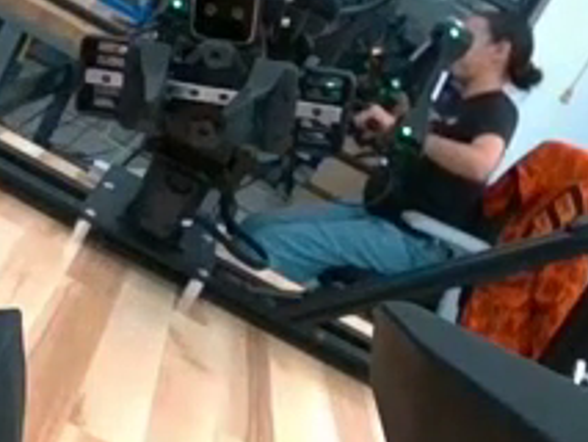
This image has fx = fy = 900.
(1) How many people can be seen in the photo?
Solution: There is one person in the photo.
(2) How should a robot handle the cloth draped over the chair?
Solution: Pinch a fold and lift gently.
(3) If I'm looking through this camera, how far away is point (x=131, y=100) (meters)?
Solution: Estimated at 0.611 m.
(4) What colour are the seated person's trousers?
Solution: The trousers are blue.
